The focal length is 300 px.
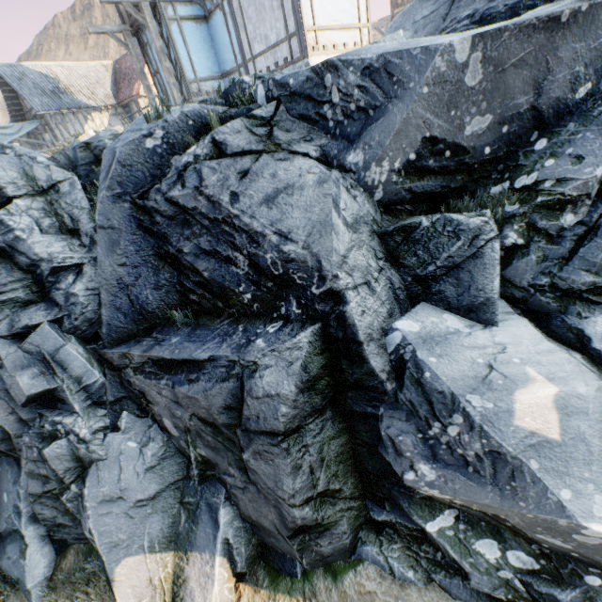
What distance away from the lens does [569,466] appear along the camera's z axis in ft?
11.9

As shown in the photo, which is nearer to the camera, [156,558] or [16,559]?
[156,558]

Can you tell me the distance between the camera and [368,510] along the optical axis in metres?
5.72

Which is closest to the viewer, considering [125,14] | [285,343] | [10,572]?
[285,343]

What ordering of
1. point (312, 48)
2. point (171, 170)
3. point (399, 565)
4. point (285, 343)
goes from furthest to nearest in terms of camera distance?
point (312, 48), point (399, 565), point (171, 170), point (285, 343)

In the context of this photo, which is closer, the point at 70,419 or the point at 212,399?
the point at 212,399

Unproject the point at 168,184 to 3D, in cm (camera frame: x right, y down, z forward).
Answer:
(-224, -197, 510)

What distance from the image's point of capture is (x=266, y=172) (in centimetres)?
463

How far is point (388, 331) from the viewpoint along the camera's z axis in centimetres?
452

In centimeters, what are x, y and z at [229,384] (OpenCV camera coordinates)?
(-107, 124, 449)

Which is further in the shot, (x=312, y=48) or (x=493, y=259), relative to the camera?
(x=312, y=48)

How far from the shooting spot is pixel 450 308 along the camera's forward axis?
488 centimetres

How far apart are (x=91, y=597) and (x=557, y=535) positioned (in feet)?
25.9

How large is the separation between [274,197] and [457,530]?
20.9ft

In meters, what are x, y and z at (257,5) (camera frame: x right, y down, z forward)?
(-1.31, -8.89, 9.05)

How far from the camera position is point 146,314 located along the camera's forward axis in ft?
19.2

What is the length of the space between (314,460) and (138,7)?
50.4 feet

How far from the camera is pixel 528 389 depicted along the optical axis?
4008 millimetres

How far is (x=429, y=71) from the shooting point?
12.9 ft

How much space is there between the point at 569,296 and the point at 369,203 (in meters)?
3.78

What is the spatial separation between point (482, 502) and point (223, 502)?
4349mm

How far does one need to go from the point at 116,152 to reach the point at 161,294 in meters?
2.67

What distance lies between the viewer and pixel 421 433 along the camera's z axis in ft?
14.3
